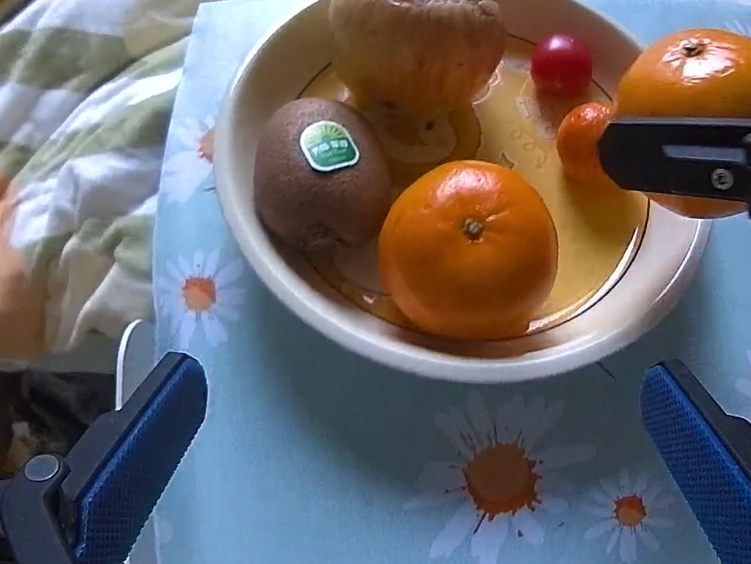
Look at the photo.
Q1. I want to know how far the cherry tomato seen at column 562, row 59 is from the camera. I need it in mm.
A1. around 222 millimetres

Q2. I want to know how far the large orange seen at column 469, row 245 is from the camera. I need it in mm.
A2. around 148 millimetres

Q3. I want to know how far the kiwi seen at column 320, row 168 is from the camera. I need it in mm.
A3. around 166 millimetres

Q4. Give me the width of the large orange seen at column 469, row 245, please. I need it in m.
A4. around 0.055 metres

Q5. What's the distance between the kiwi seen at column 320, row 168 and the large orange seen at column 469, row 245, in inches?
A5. around 2.2 inches

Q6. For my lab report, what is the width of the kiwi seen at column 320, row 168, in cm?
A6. around 4.7 centimetres

